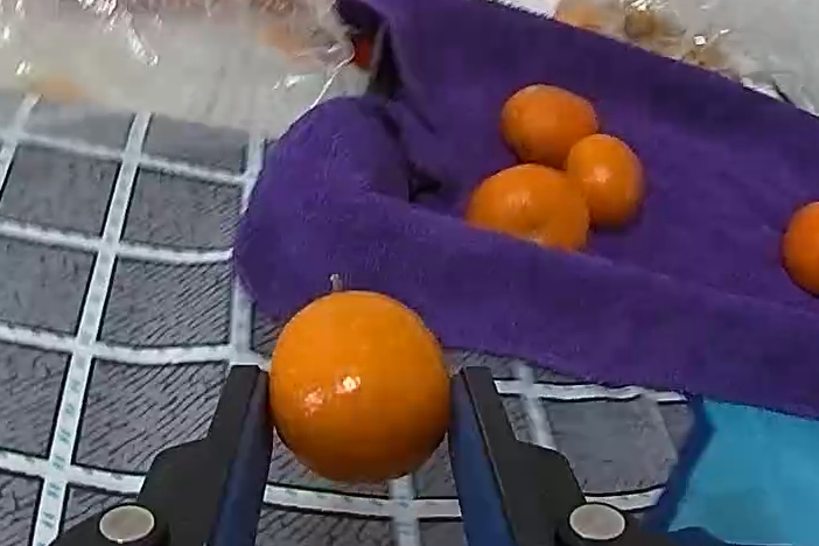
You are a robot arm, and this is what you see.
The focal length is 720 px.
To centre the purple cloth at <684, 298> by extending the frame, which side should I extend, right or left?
Right.

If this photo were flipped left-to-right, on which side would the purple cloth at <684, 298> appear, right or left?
Left.

